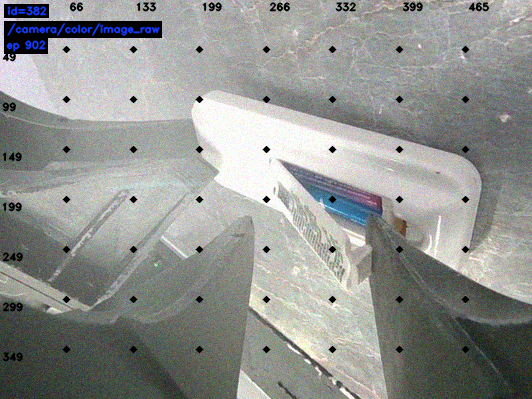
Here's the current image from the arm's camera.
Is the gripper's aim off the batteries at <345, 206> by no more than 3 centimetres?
Yes
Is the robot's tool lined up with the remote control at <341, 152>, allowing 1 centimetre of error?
No
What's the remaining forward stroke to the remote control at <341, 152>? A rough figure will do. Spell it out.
Two centimetres
